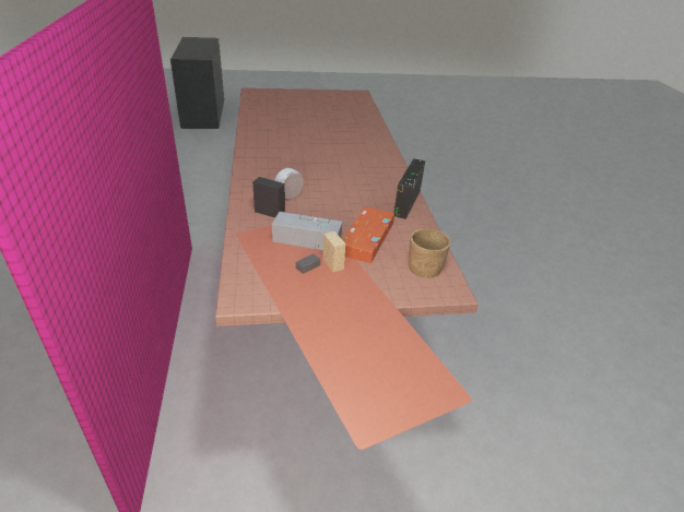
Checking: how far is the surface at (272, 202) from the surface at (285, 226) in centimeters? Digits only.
12.9
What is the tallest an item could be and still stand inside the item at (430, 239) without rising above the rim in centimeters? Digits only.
8.0
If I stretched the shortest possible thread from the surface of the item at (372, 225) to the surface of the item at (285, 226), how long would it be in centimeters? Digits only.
0.8
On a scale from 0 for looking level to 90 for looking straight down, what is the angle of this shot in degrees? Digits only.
36
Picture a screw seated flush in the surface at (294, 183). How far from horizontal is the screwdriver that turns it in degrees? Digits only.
0
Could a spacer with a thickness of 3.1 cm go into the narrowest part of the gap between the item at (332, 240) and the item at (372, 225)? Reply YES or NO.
NO
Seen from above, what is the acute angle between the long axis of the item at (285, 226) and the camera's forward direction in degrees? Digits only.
81
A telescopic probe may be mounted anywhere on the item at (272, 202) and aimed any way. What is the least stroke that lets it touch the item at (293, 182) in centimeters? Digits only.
3.7
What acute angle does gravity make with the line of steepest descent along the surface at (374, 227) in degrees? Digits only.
90
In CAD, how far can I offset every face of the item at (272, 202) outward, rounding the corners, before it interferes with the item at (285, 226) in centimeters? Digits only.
5.0
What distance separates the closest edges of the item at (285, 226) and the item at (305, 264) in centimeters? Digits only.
4.6
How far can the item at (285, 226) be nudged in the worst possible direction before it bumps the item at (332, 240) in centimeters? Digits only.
1.8
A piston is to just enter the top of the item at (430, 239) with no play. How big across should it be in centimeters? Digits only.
8.3
